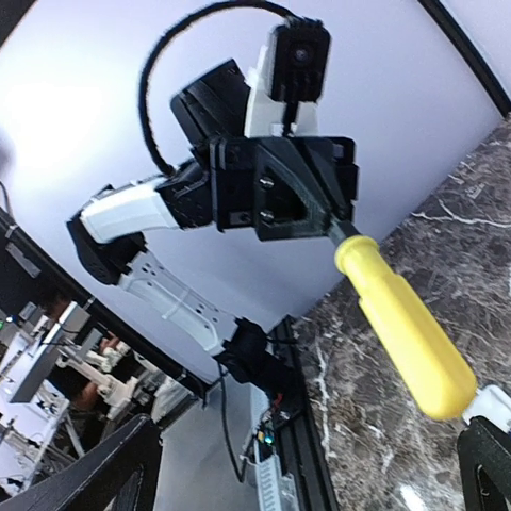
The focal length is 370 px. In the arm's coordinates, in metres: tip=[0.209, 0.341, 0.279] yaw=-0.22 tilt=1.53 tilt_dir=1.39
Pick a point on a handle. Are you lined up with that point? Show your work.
Handle: pixel (405, 325)
Spot straight below the gripper: below the image
Gap right in the image ≈ 0.034 m
Gap up in the image ≈ 0.030 m
Image right, in the arm's axes = (cos(yaw), sin(yaw)) = (cos(-0.22), sin(-0.22)) = (0.976, -0.218)
Image up, in the arm's axes = (-sin(yaw), cos(yaw)) = (0.218, 0.976)
Move = gap right · image right + gap up · image up = 0.034 · (0.976, -0.218) + 0.030 · (0.218, 0.976) = (0.040, 0.022) m
Target = tip + move = (0.209, 0.341) + (0.040, 0.022) = (0.249, 0.363) m
Length of the move = √(0.040² + 0.022²) = 0.046 m
Lined up (within 0.02 m)? 0.046 ≥ 0.02, so no
